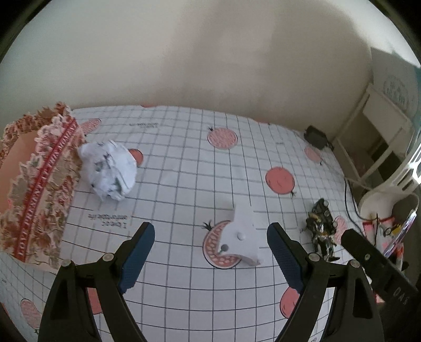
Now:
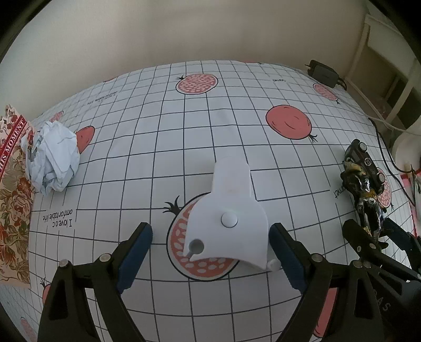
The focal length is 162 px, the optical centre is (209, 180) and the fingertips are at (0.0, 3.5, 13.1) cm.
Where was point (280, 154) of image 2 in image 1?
[270, 203]
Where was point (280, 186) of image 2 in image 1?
[267, 223]
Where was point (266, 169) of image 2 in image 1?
[260, 212]
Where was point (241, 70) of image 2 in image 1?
[254, 131]
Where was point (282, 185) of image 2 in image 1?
[268, 222]
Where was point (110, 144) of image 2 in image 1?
[160, 173]
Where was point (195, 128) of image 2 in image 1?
[221, 177]
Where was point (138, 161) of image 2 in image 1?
[184, 193]
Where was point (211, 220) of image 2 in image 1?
[233, 235]
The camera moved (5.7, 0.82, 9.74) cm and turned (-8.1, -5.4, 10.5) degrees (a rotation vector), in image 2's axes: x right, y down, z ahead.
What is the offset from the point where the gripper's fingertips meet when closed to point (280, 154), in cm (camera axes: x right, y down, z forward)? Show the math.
In image 1: (270, 203)
Lens distortion: too large to triangulate
Depth ≈ 15.2 cm
Right of the camera ≈ 7.2 cm
Down from the camera ≈ -2.6 cm
Offset = (right, down, depth) − fingertips = (7.2, -2.6, 15.2) − (0.0, 3.5, 13.1) = (7.2, -6.1, 2.1) cm
Would the fingertips close on that exact spot? no
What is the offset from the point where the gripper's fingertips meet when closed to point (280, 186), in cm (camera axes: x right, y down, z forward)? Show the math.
In image 1: (267, 223)
Lens distortion: small
With the camera's turn undone = (267, 223) rotated by (8.1, 5.4, -10.5) degrees = (288, 188)
Parallax in x = 288 − 280 = 8 px, too small to triangulate
Depth ≈ 13.6 cm
Right of the camera ≈ 6.3 cm
Down from the camera ≈ 0.6 cm
Offset = (right, down, depth) − fingertips = (6.3, 0.6, 13.6) − (0.0, 3.5, 13.1) = (6.3, -2.9, 0.5) cm
Would the fingertips close on that exact spot? no
